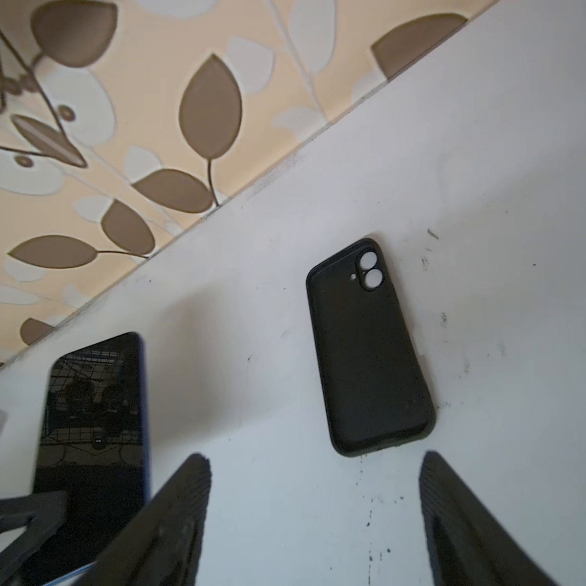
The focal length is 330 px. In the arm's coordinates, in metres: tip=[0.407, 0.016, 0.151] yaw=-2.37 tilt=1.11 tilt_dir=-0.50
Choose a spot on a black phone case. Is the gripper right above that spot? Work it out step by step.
Black phone case: pixel (377, 397)
Where the gripper would land: (429, 486)
Offset right in the picture ≈ -0.024 m
Offset up in the picture ≈ 0.051 m
Picture right, in the arm's axes = (cos(yaw), sin(yaw)) = (cos(-2.37), sin(-2.37)) = (-0.717, -0.697)
Picture up, in the arm's axes = (-sin(yaw), cos(yaw)) = (0.697, -0.717)
Move = offset right × picture right + offset up × picture up = -0.024 × (-0.717, -0.697) + 0.051 × (0.697, -0.717) = (0.053, -0.020) m
New position = tip + move = (0.407, 0.016) + (0.053, -0.020) = (0.460, -0.004) m
Distance to move = √(0.053² + (-0.020)²) = 0.057 m
Lined up (within 0.02 m)? 0.057 ≥ 0.02, so no
